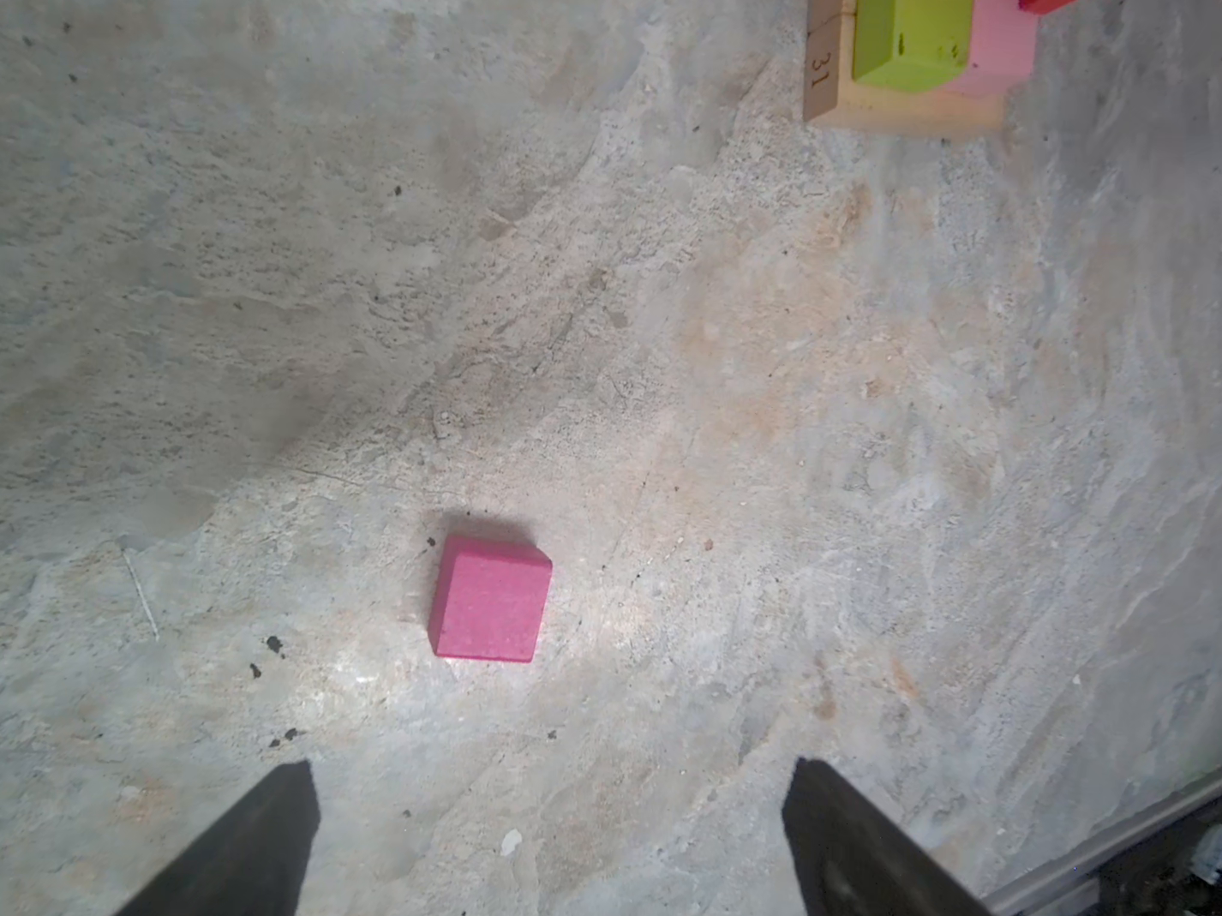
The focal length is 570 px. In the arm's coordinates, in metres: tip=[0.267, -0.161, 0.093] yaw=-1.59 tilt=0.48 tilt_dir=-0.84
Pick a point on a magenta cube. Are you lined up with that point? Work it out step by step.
Magenta cube: pixel (491, 596)
Going straight down, the gripper lands at: (455, 619)
Gap right in the picture ≈ 0.010 m
Gap up in the picture ≈ 0.004 m
Picture right, in the arm's axes = (cos(yaw), sin(yaw)) = (cos(-1.59), sin(-1.59)) = (-0.019, -1.000)
Picture up, in the arm's axes = (-sin(yaw), cos(yaw)) = (1.000, -0.019)
Move = gap right × picture right + gap up × picture up = 0.010 × (-0.019, -1.000) + 0.004 × (1.000, -0.019) = (0.004, -0.010) m
Target = tip + move = (0.267, -0.161) + (0.004, -0.010) = (0.271, -0.171) m
Length of the move = √(0.004² + (-0.010)²) = 0.011 m
Lined up (within 0.02 m)? 0.011 < 0.02, so yes
